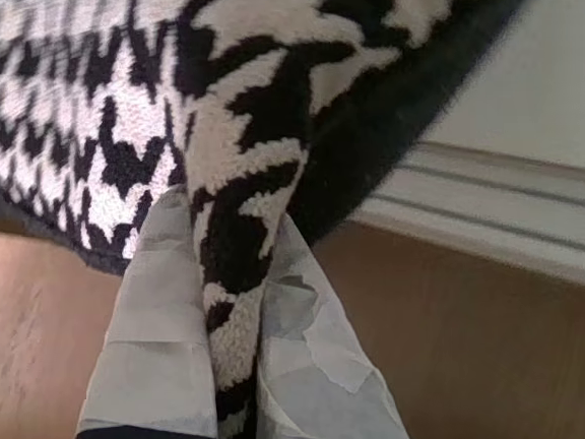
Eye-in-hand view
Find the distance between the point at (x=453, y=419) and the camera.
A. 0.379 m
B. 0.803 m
B. 0.803 m
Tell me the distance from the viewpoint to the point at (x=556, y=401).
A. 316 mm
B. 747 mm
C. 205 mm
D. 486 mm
B. 747 mm
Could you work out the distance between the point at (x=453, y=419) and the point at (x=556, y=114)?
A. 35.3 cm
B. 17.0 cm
A. 35.3 cm
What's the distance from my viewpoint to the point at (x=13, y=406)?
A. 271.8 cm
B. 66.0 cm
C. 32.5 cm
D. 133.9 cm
D. 133.9 cm
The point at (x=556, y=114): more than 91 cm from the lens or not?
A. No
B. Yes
A. No
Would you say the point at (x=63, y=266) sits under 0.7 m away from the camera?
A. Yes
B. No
B. No
